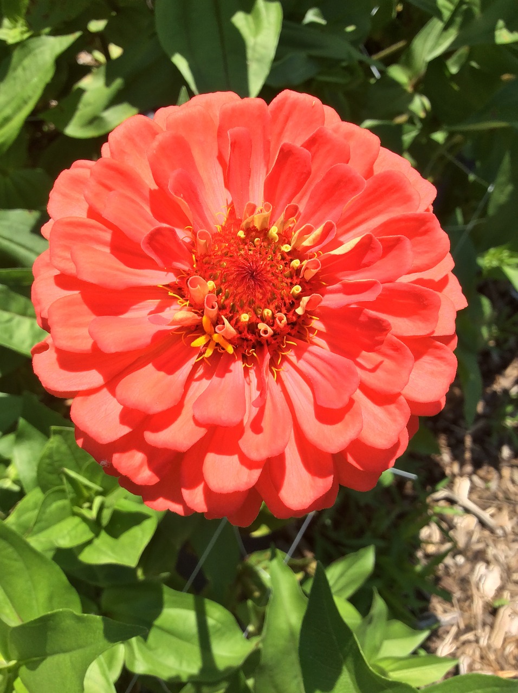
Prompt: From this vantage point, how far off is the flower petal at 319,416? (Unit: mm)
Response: Roughly 208 mm.

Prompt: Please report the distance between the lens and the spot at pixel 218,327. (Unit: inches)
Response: 8.6 in, roughly.

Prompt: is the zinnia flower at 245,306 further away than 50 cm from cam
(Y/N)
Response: N

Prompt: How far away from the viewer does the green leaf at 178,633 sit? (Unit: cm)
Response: I'd estimate 25.3 cm.

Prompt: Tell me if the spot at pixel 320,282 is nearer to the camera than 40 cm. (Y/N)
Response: Y

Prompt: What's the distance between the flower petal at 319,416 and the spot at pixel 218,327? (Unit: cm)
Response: The distance is about 3.3 cm.

